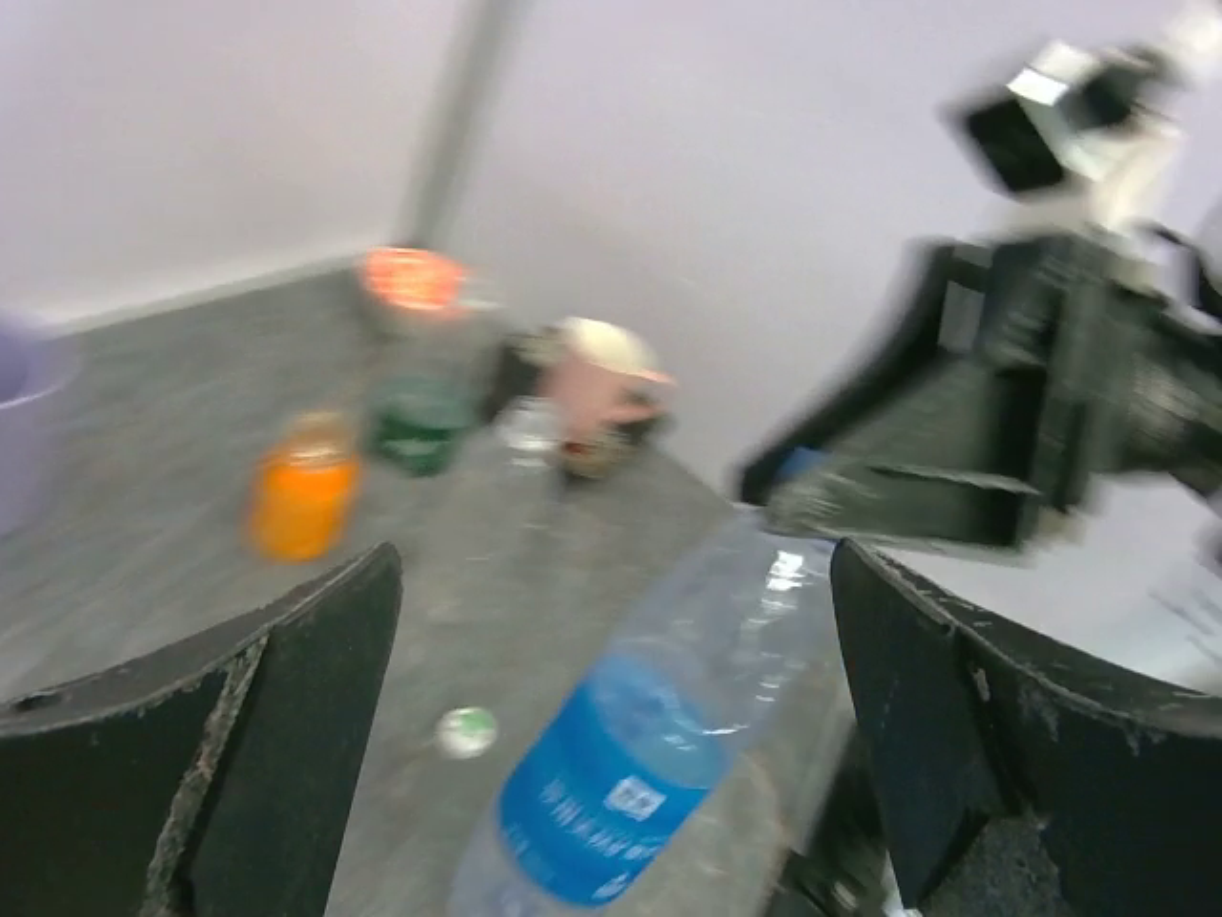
If the camera were pointing due south, would the lilac cup be west or east of the translucent blue bottle located at (680, 692)? -> east
With image x growing to the right, if the target is the lilac cup and the gripper is at the pink mug, is the error (target x minus gripper x) positive or negative? -> negative
Does the short orange bottle located at (308, 478) fall inside the right half of the frame? -> no
If a laser pointer's dot moved from the pink mug to the short orange bottle located at (308, 478) on a screen displaying this picture, would it travel left or right? -> left
